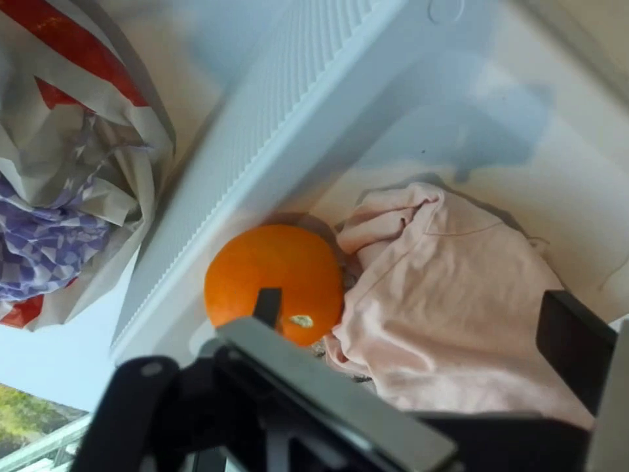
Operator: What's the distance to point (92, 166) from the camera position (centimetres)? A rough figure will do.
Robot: Its depth is about 35 cm.
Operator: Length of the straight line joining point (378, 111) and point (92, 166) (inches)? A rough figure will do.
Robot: roughly 9 in
